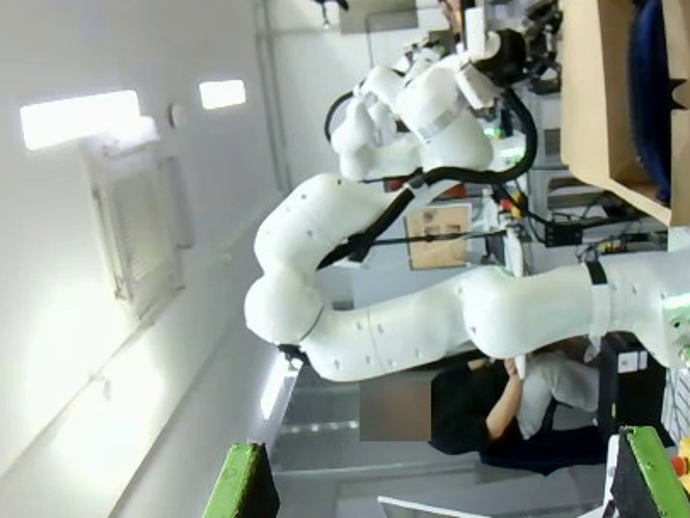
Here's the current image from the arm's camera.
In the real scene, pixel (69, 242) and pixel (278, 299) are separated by 1.83 m, point to point.
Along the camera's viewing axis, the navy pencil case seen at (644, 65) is 0.50 m out.
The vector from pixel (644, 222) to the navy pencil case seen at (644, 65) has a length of 2.09 m.
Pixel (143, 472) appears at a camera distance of 2.76 m.
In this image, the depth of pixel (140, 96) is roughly 3.17 m.
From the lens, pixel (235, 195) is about 4.61 m away.
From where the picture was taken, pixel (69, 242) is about 2.42 m away.
